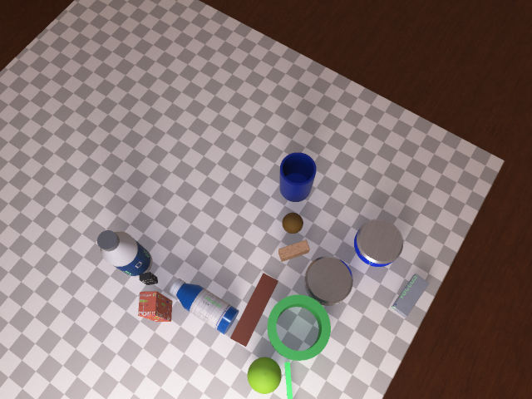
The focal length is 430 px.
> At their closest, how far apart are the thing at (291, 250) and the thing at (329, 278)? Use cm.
About 2.1 cm.
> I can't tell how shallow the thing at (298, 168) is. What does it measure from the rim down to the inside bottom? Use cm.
About 8.1 cm.
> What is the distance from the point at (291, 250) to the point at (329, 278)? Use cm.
About 8.3 cm.
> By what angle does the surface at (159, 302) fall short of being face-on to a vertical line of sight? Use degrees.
About 89°.
